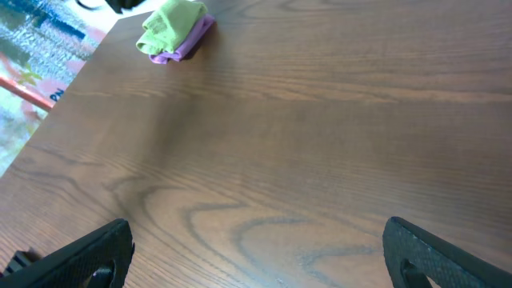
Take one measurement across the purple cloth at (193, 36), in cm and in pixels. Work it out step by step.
True size ≈ 17.5 cm
Opposite edges: (157, 63), (214, 21)
Apparent size = √((214 - 157)² + (63 - 21)²) = 71 px
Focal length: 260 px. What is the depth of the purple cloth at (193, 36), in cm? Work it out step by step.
Depth = focal length × true size / apparent size = 260 × 17.5 / 71 = 64.1 cm
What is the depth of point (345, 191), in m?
0.312
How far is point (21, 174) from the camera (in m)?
0.695
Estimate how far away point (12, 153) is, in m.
0.947
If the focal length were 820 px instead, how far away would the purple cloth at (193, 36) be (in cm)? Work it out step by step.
Depth = focal length × true size / apparent size = 820 × 17.5 / 71 = 202.1 cm
